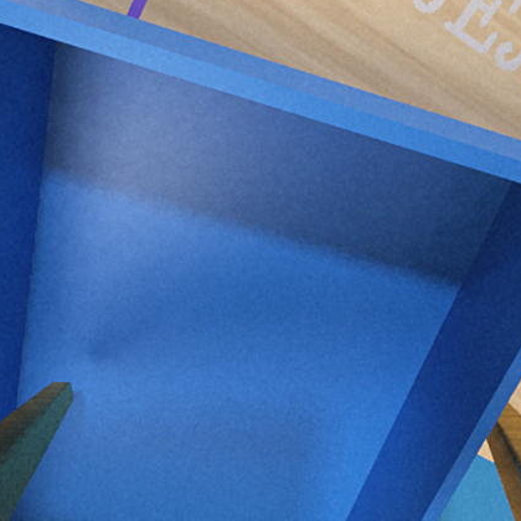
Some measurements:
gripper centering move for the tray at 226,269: Left 11 mm, then up 28 mm
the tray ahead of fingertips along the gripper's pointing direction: 11 mm
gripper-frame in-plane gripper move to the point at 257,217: Left 3 mm, then up 42 mm
